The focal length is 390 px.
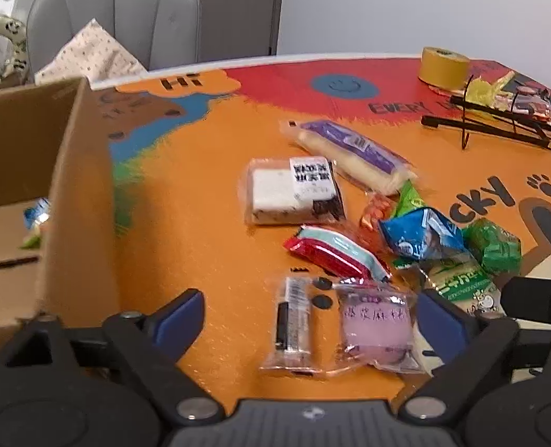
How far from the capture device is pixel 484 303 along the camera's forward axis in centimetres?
21.6

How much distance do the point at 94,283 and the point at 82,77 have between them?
15.6 cm

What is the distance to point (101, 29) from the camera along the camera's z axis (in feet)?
2.794

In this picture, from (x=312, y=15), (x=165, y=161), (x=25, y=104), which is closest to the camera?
(x=25, y=104)

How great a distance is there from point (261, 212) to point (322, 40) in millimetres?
1555

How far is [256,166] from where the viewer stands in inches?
12.03

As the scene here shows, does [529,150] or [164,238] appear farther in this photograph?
[529,150]

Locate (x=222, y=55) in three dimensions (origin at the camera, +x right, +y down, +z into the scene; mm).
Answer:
(-300, -905, 1974)

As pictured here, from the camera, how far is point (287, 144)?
38.3 cm

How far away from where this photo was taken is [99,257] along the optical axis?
0.612ft

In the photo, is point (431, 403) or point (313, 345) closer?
point (431, 403)

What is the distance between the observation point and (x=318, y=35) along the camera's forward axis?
1.608m

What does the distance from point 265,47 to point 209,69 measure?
1.690m

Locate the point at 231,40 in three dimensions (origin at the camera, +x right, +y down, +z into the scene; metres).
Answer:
(-0.251, -0.974, 1.932)

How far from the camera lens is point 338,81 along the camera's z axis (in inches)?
20.65

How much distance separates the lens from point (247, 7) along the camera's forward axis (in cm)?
183.2

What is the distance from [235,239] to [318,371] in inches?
4.60

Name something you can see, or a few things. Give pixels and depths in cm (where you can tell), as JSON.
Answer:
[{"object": "red pack", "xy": [333, 255], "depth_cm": 25.2}, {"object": "blue pack", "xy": [420, 239], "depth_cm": 23.0}, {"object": "purple bread roll", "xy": [349, 154], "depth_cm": 33.1}, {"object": "pink mochi pack", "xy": [371, 323], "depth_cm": 20.4}, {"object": "black-and-white cake pack", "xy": [292, 192], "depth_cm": 28.1}, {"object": "black wire rack", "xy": [513, 119]}]
